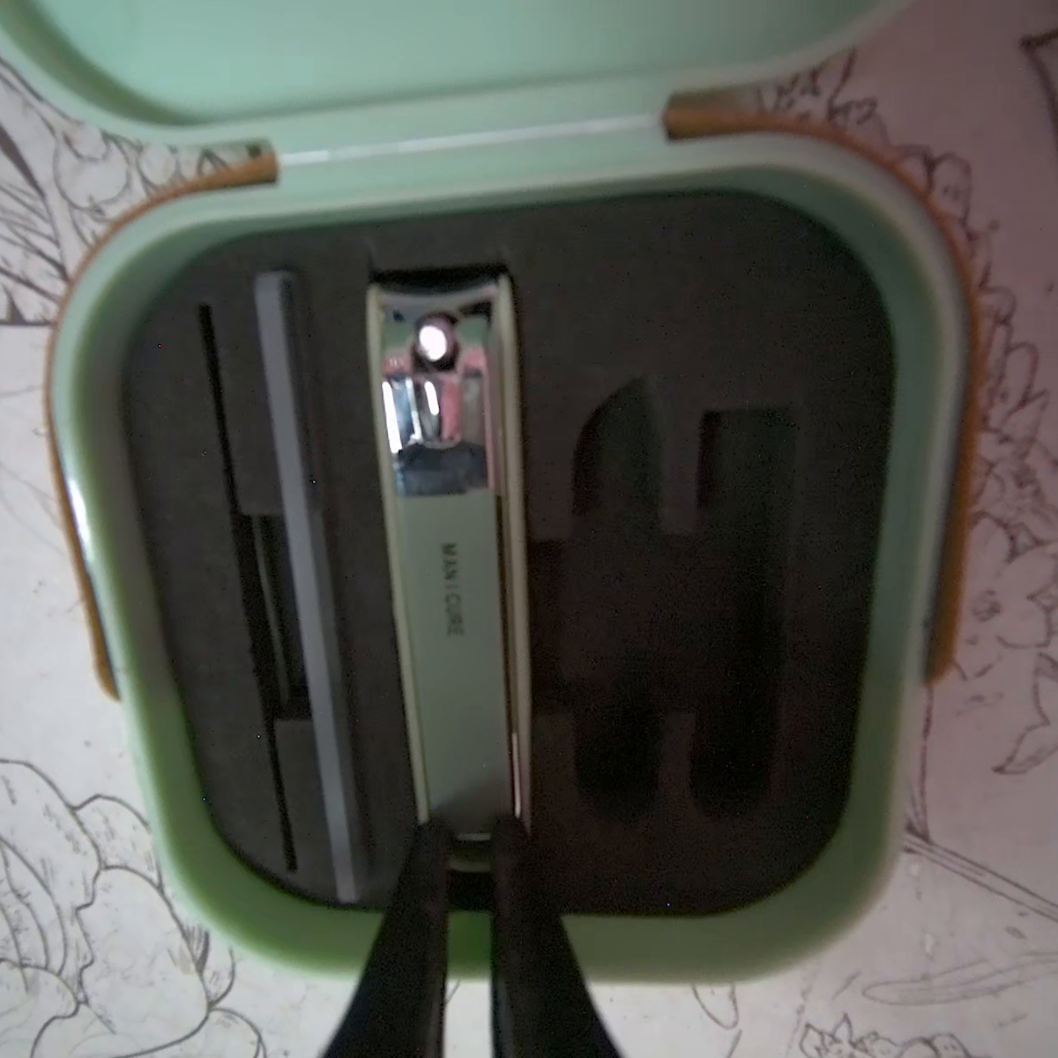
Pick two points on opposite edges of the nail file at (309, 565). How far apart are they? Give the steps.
Real size: about 9.1 cm
Edges: (271, 273), (353, 902)
Size in pixels = sqrt((353 - 271)^2 + (902 - 273)^2) = 634 px
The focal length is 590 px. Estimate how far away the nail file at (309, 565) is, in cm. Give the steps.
Depth = focal length * real size / size in pixels = 590 * 9.1 / 634 = 8.5 cm
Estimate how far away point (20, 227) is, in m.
0.088
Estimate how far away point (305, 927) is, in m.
0.097
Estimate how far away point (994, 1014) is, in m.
0.110
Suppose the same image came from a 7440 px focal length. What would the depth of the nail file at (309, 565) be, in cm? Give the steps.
Depth = focal length * real size / size in pixels = 7440 * 9.1 / 634 = 106.8 cm
